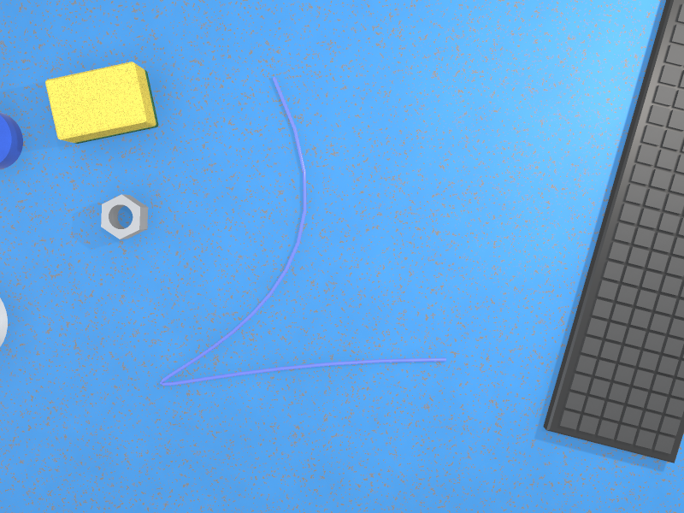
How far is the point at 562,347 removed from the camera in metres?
0.569

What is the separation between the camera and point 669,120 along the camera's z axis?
53.4 cm

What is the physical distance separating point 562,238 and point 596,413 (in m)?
0.174

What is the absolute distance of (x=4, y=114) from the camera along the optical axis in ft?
1.859

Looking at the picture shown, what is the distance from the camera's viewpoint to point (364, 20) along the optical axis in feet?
1.814

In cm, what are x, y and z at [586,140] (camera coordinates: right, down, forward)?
(24.0, -11.3, 55.3)

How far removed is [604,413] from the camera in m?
0.555

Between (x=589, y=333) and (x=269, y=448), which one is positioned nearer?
(x=589, y=333)

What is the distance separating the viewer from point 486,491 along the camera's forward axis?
58.3 centimetres

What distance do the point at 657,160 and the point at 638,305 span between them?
0.140 metres

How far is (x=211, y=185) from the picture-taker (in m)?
0.571

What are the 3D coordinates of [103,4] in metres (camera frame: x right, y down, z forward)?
(-0.236, -0.250, 0.562)

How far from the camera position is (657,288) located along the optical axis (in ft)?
1.785

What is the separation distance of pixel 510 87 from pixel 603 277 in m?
0.206

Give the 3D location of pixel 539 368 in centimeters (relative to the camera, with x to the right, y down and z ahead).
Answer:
(19.9, 11.4, 57.1)

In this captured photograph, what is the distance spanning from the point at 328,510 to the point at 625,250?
15.65 inches

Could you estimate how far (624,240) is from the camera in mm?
542

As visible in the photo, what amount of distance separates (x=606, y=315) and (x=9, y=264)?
1.979ft

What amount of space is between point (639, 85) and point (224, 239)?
434 mm
